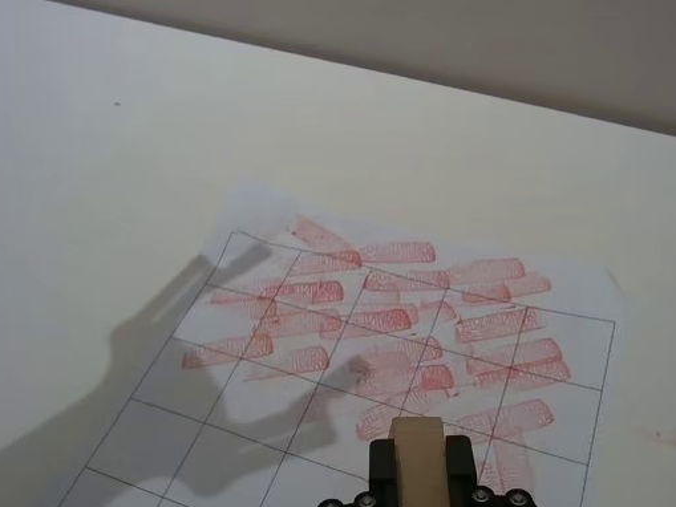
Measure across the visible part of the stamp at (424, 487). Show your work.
True span ≈ 1.4 cm
Edges: (398, 490), (447, 486)
Span in pixels = √((447 − 398)² + (490 − 486)²) = 49 px
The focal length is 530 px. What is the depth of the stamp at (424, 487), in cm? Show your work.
Distance from the camera = focal length × true span ÷ span in pixels = 530 × 1.4 ÷ 49 = 15.1 cm
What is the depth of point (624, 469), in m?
0.209
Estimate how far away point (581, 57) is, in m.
0.287
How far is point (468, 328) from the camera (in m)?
0.243
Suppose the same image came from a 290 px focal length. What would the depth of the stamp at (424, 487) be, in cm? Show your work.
Distance from the camera = focal length × true span ÷ span in pixels = 290 × 1.4 ÷ 49 = 8.3 cm
